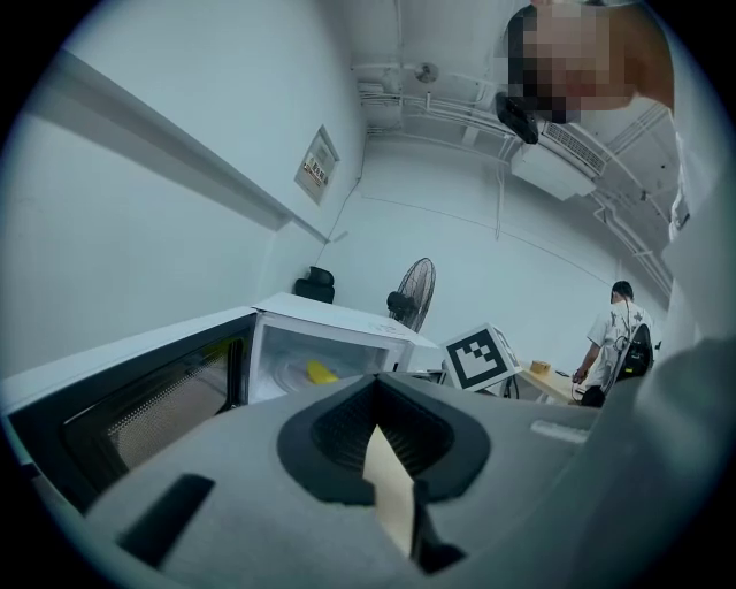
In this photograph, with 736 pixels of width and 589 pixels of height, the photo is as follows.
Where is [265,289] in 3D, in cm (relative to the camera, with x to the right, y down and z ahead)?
(-85.1, -2.3, 125.5)

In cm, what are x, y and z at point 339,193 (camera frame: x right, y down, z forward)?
(-35.2, -107.9, 173.6)

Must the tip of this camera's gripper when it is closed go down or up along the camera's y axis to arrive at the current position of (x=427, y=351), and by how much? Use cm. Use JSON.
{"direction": "down", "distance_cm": 8.8}

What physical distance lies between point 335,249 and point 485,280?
1.724 m

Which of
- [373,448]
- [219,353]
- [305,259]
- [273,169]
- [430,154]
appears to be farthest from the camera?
[430,154]

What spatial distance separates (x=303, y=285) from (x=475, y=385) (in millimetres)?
1532

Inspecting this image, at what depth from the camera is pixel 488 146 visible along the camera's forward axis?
5.388ft

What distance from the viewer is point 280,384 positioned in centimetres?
39.5

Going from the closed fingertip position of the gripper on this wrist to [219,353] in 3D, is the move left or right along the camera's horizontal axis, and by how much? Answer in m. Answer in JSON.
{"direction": "left", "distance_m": 0.237}

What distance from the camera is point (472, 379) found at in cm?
14.8

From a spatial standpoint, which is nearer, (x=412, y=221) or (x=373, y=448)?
(x=373, y=448)

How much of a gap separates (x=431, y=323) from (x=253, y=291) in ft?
5.524

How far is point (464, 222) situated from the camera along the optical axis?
5.744 feet

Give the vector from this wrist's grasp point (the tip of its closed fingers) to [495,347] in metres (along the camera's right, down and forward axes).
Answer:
(0.118, 0.004, 0.042)

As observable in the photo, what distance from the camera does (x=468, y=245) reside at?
1.739 meters

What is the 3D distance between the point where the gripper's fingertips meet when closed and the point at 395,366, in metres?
0.326

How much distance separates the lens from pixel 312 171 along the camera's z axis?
1227 millimetres

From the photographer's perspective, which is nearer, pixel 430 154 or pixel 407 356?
pixel 407 356

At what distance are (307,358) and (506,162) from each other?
2.868 meters

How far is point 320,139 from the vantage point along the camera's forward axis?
1146 millimetres

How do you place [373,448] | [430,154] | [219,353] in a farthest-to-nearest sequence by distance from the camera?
[430,154]
[373,448]
[219,353]

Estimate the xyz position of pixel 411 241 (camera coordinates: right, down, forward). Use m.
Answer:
(0.427, -0.560, 1.829)

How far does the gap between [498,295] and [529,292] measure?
17.68 inches

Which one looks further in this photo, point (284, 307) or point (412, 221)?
point (412, 221)

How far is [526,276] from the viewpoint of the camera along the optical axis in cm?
163.6

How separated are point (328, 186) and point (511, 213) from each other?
2121 millimetres

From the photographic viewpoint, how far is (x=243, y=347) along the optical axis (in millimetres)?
263
